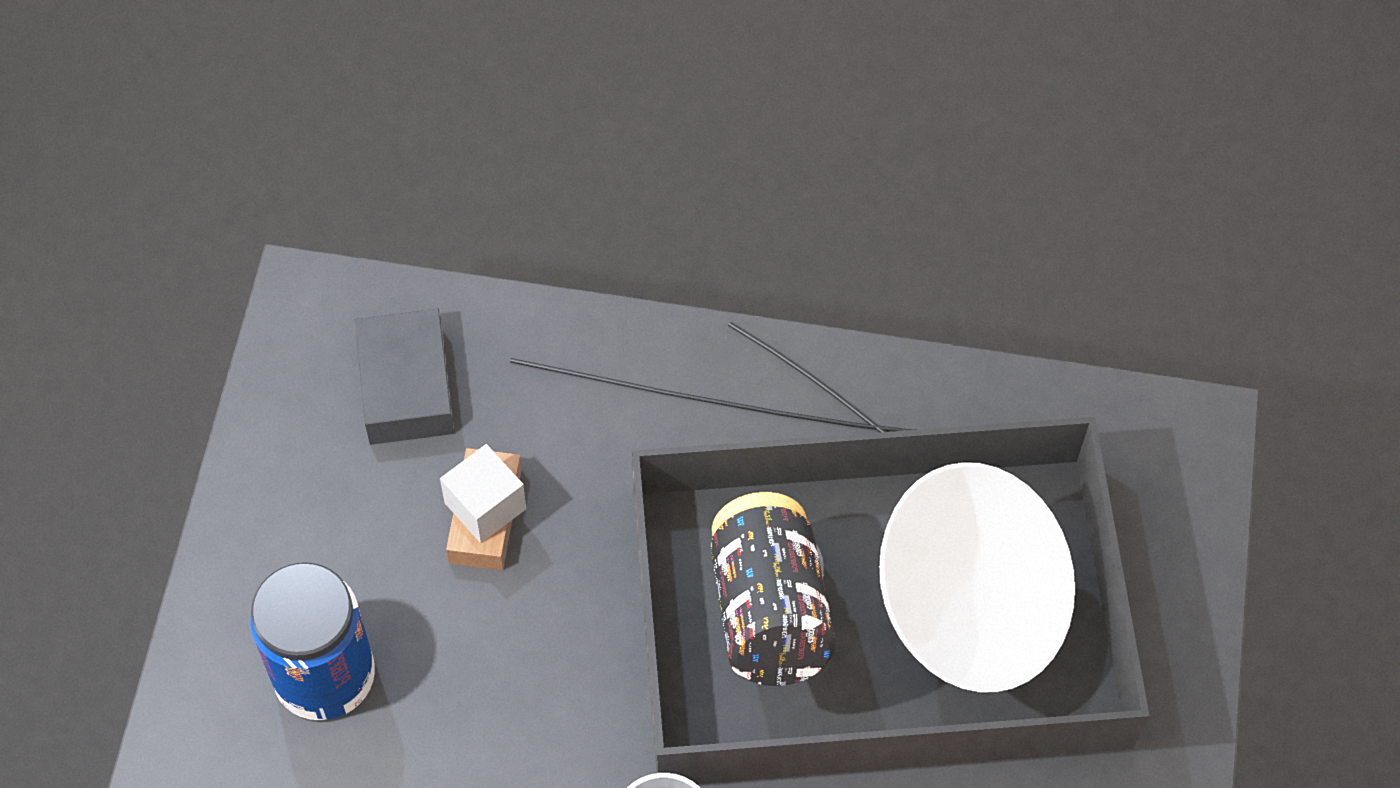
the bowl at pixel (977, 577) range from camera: 195cm
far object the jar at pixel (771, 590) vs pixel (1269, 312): pixel (1269, 312)
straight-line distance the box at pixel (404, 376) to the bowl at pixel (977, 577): 51cm
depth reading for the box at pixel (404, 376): 205cm
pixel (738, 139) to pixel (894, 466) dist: 109cm
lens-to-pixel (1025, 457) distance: 204cm
